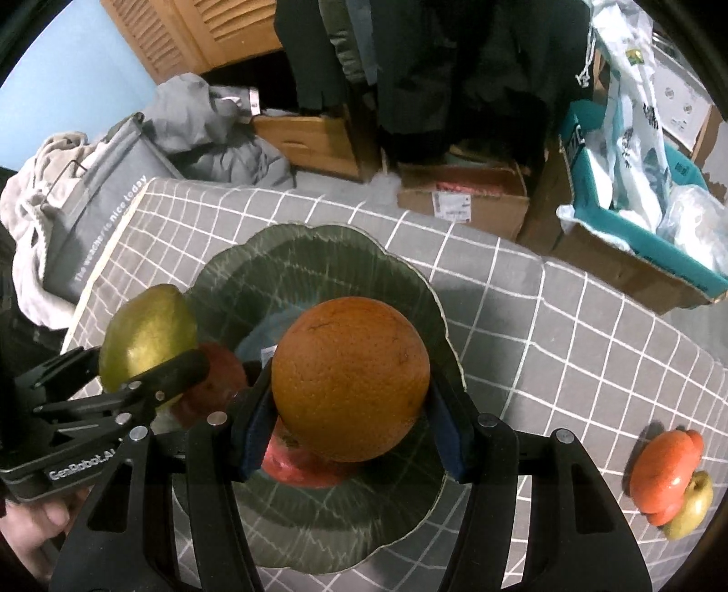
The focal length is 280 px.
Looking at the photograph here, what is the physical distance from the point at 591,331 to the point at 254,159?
82.1 cm

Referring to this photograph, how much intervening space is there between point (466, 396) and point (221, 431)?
0.076 meters

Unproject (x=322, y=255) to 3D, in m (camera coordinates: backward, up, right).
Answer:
(-0.220, 0.031, -0.023)

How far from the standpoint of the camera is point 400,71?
0.878 feet

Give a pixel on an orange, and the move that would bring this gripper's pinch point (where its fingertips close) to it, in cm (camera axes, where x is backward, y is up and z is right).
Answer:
(351, 378), offset (5.0, 1.2, -0.1)

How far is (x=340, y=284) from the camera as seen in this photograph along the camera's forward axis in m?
0.217

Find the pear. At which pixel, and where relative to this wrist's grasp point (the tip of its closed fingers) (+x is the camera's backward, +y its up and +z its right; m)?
(145, 335), offset (0.015, 0.016, -0.107)

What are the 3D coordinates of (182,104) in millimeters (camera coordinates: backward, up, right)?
(-464, 454, -406)

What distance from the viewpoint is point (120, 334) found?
0.110 m

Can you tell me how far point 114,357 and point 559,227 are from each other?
0.465 metres

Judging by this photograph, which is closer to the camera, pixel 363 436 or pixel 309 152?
pixel 363 436

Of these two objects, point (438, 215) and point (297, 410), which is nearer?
point (297, 410)

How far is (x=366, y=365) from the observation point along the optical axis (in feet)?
0.263

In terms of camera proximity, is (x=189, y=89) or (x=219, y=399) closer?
(x=219, y=399)

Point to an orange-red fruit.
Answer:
(666,472)

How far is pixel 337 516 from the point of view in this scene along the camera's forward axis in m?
0.153

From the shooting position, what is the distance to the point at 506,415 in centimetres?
14.1

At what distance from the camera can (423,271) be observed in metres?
0.201

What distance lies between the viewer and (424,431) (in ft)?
0.523

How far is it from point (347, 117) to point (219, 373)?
1.957 ft
